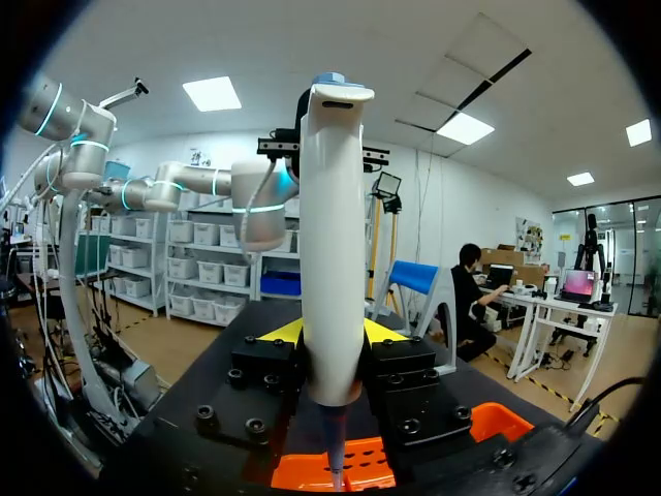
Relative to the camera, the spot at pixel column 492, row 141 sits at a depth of 86.2 inches.
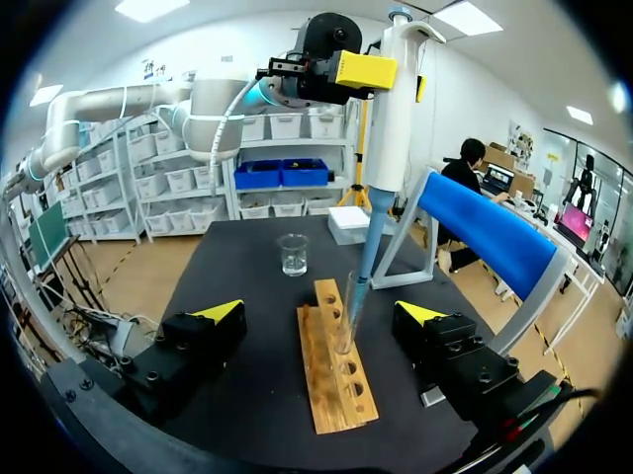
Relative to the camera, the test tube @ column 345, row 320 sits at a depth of 7.9 inches.
